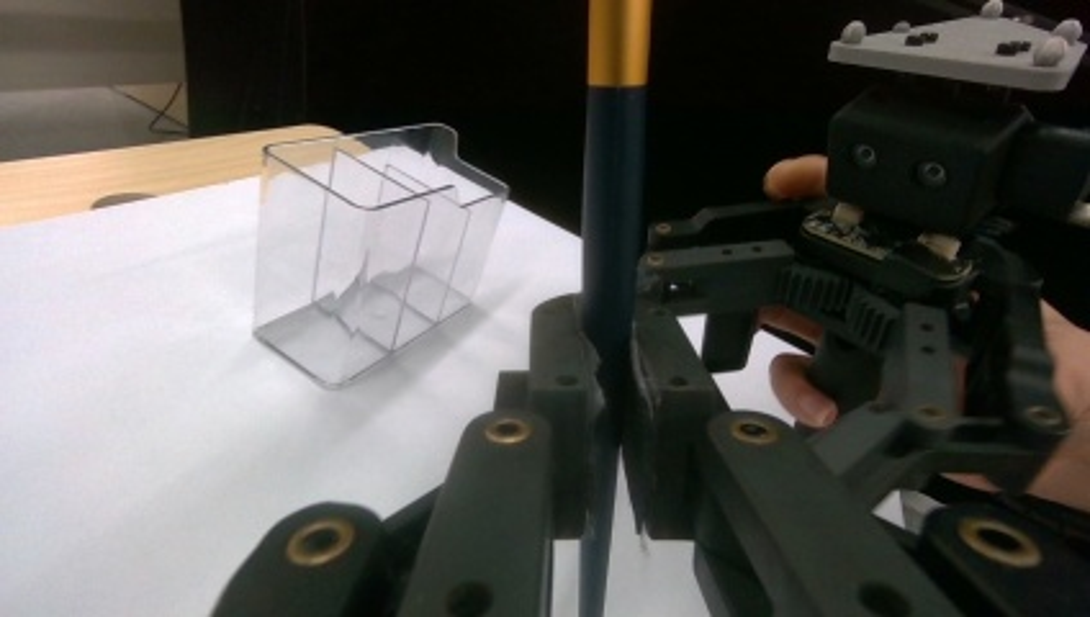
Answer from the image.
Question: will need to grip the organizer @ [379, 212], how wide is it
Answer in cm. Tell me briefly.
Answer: The real width of the organizer @ [379, 212] is roughly 12.5 centimeters.

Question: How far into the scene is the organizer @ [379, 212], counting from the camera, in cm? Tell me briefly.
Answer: From the lens, the organizer @ [379, 212] is about 22.5 centimeters away.

